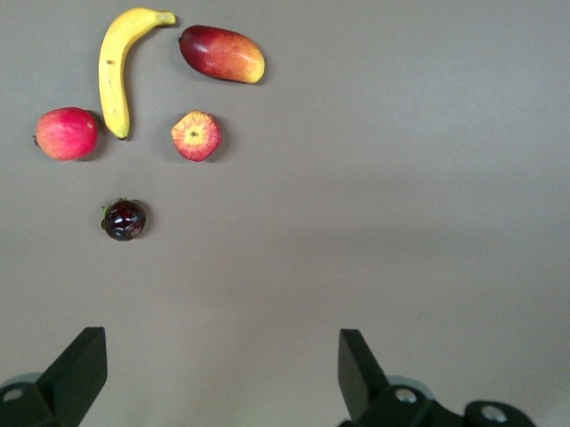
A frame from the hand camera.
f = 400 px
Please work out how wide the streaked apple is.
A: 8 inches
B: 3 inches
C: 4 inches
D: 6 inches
B
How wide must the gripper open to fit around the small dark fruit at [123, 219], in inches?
2 inches
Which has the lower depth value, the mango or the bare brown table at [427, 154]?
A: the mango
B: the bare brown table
A
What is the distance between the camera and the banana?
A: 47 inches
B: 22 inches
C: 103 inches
B
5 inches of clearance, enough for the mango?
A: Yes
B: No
A
